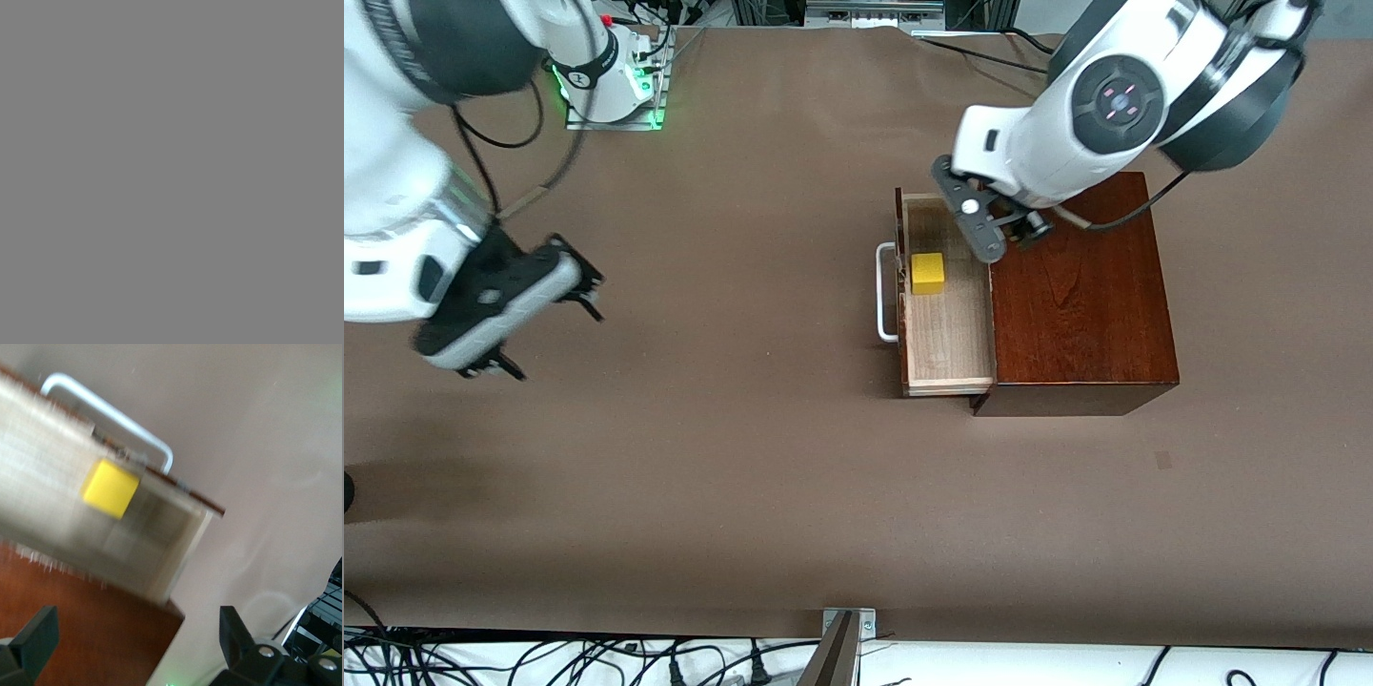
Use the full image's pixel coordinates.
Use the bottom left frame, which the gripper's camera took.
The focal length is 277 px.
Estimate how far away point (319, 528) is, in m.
0.668
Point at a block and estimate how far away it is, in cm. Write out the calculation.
Position in the image: (110, 489)
Edges: (87, 477), (131, 499)
Size in pixels = √((131 − 87)² + (499 − 477)²) = 49 px
Real size ≈ 6.1 cm
Depth = focal length × real size / size in pixels = 277 × 6.1 / 49 = 34.5 cm
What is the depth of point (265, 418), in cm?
55.0
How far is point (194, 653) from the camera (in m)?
0.618
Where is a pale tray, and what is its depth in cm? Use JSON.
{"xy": [14, 480], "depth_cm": 34.6}
